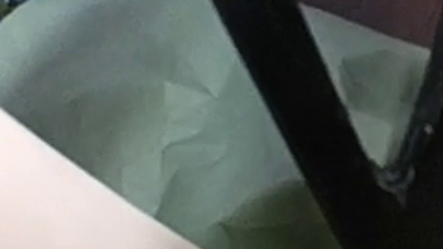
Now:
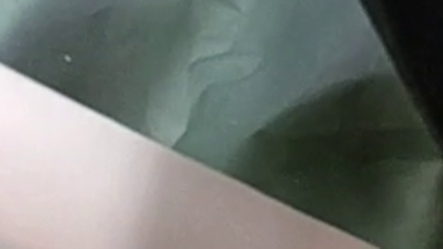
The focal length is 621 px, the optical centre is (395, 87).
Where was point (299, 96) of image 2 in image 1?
[255, 190]
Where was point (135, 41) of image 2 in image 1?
[111, 125]
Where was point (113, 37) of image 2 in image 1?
[90, 121]
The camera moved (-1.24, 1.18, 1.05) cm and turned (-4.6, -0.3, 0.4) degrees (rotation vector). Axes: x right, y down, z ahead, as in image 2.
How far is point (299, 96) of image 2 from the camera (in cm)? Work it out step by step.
Match in image 1: (255, 190)
Lens distortion: small
Corrected for the turn = (255, 190) rotated by (4.6, 0.3, -0.4) degrees = (260, 140)
Parallax in y = 140 − 96 = 44 px
Pixels from centre = 140 − 87 = 53 px
Depth = (focal length × move down − pixels from centre × move ahead) ÷ parallax = (621 × 1.18 − 53 × 1.05) ÷ 44 = (732.78 − 55.65) ÷ 44 = 677.13 ÷ 44 = 15.4 cm
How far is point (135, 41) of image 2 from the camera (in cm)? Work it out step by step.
Match in image 1: (111, 125)
Lens distortion: too large to triangulate
Estimated depth ≈ 17.7 cm
